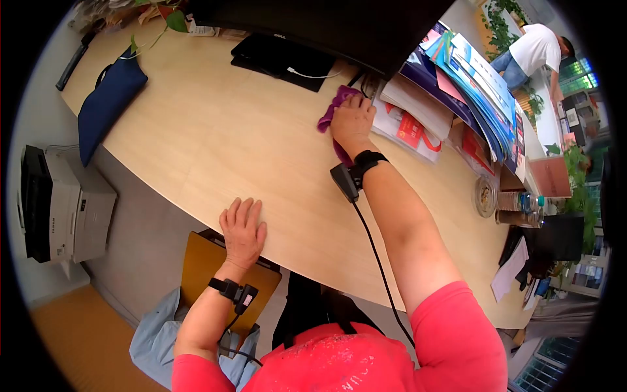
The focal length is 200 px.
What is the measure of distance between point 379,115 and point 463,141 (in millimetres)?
295

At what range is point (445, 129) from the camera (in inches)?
15.65

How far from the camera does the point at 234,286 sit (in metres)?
0.335

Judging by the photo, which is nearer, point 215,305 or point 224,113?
point 215,305

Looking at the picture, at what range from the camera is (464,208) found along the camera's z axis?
1.540ft

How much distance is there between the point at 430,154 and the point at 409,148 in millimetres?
69

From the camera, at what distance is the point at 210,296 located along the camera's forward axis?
11.47 inches

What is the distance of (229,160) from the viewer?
1.337 ft

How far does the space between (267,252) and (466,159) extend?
608 mm

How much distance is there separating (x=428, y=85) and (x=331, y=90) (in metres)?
0.228

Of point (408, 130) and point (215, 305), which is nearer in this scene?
point (215, 305)

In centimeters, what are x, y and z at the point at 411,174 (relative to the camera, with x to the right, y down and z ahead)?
(24.1, -5.0, 45.1)

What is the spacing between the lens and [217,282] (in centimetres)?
32.3

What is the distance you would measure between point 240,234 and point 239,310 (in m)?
0.160

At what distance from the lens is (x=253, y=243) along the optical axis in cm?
37.2

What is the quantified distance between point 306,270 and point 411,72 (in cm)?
46.7

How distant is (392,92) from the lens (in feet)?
1.268

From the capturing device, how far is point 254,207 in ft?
1.275

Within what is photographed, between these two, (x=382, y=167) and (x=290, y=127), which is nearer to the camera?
(x=382, y=167)

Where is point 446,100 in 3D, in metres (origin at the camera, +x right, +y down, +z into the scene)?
(0.272, -0.191, 0.310)

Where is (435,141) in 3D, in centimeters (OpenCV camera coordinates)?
(31.7, -13.8, 44.1)
